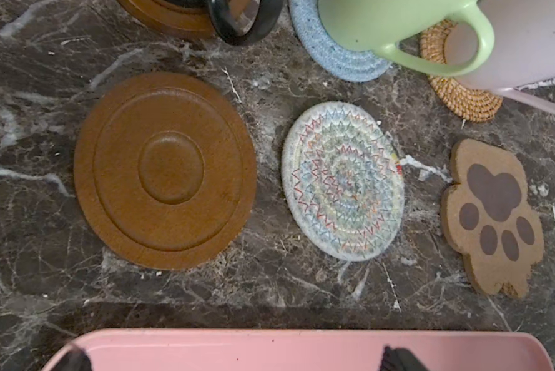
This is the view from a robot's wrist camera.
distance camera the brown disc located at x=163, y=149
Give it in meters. 0.249m
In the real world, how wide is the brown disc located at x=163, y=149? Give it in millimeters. 107mm
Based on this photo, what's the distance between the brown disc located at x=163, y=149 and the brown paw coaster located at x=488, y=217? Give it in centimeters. 28.0cm
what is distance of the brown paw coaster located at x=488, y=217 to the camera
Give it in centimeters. 35.2cm
